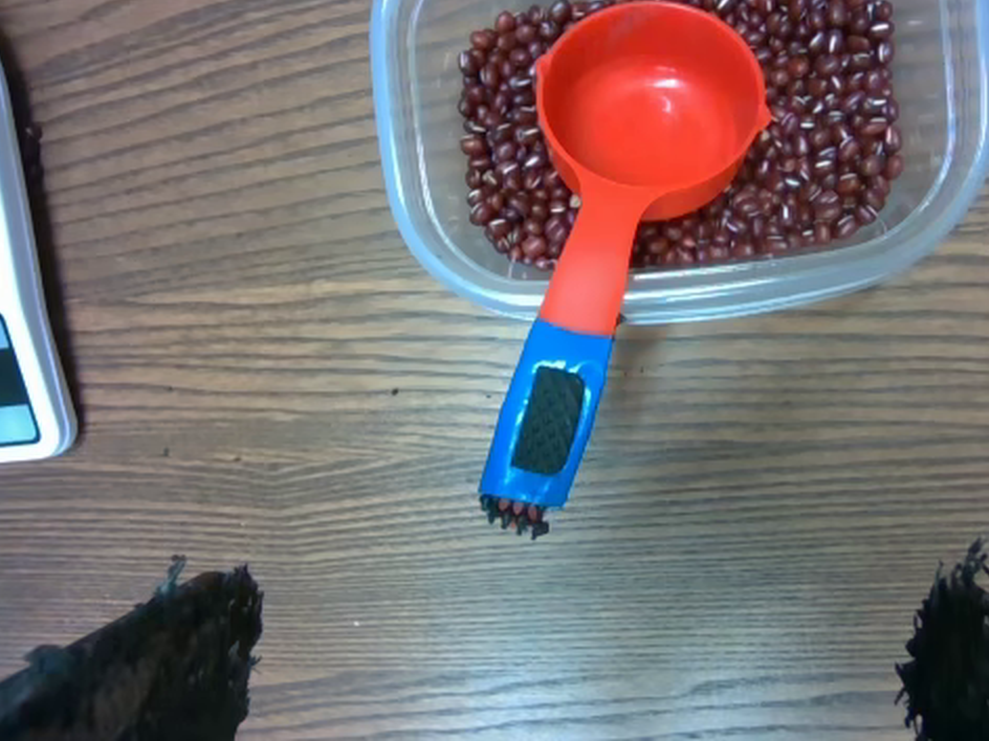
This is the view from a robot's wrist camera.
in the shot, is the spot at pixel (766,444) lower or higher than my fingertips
higher

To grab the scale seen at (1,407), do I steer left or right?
left

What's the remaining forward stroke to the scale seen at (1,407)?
about 169 mm

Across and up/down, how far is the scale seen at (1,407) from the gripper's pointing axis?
left by 243 mm, then down by 60 mm

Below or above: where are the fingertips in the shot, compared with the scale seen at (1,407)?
below

